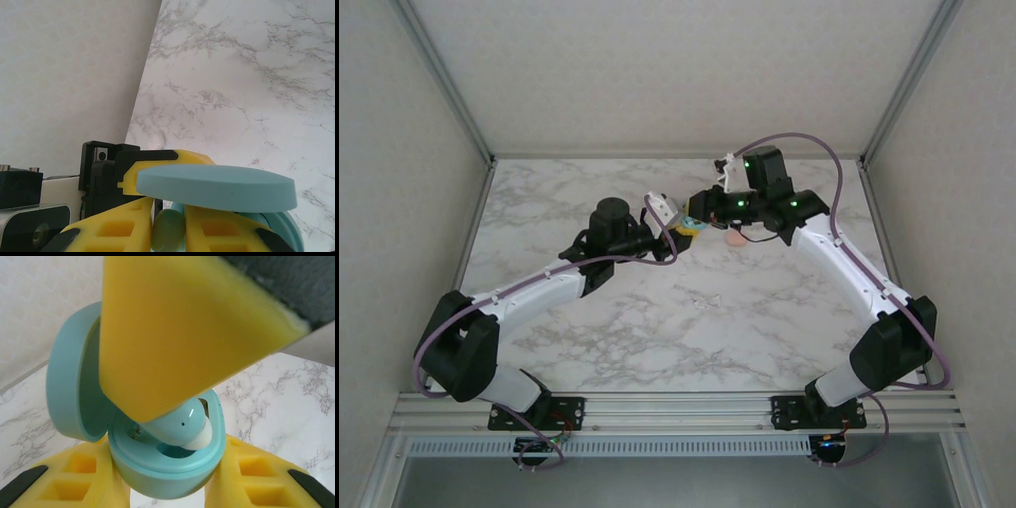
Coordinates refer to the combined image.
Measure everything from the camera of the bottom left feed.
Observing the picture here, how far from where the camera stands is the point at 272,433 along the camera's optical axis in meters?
0.380

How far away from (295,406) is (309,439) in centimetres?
7.6

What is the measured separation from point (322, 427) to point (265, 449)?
0.131m

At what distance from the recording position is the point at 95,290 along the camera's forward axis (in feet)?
2.058

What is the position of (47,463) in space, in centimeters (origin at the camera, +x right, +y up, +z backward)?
(-3.7, -2.5, -6.4)

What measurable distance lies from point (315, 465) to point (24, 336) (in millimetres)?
628

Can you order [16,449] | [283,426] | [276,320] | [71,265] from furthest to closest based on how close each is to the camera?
[71,265]
[283,426]
[16,449]
[276,320]

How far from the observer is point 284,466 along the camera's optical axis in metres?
0.065

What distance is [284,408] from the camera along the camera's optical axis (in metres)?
0.425

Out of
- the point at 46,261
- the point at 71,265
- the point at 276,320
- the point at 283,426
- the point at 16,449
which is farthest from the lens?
the point at 71,265

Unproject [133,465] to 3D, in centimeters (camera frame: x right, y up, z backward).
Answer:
(-1.0, -2.4, -6.2)

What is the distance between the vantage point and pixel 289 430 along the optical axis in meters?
0.386

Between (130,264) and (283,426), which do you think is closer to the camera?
(130,264)

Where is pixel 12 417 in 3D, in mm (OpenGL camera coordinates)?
(-294, -67, -393)

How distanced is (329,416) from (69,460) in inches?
19.38

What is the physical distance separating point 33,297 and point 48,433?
307 mm

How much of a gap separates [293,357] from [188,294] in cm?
62.2

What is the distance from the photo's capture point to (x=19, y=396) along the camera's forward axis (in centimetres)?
43.4

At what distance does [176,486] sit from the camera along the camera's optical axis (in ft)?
0.199

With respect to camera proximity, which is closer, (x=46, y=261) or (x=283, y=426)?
(x=283, y=426)

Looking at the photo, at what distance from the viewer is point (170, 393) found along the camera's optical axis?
0.124 ft

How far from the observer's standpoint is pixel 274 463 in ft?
0.218

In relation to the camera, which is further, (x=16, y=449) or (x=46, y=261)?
(x=46, y=261)
